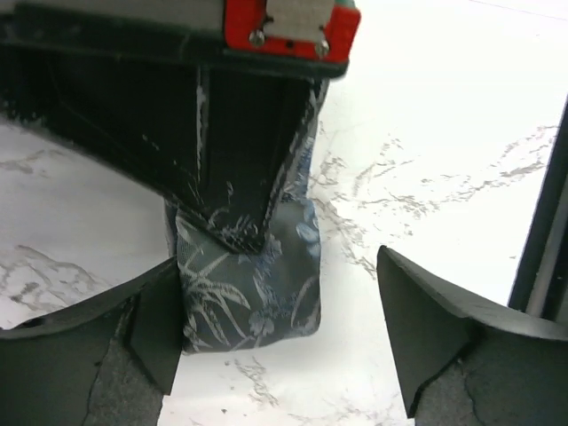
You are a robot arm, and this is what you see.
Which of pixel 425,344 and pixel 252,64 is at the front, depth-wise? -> pixel 252,64
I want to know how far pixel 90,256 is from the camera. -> 6.0 in
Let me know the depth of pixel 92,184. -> 5.7 in
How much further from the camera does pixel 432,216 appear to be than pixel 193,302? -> 2.5 in
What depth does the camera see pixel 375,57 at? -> 6.1 in
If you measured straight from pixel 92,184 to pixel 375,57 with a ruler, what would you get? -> 5.3 in
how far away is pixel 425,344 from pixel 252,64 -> 3.5 in
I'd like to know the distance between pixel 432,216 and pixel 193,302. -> 5.1 in
